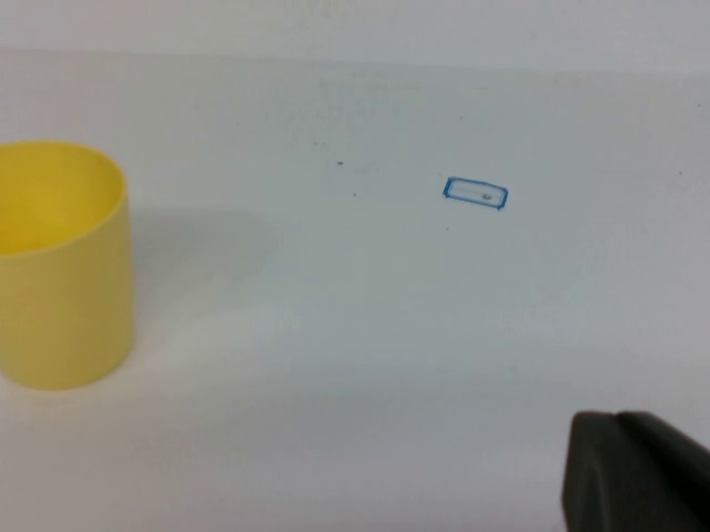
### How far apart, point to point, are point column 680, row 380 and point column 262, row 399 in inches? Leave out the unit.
7.2

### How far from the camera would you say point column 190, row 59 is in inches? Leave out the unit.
19.0

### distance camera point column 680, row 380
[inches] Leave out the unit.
11.8

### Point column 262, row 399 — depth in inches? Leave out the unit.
10.9

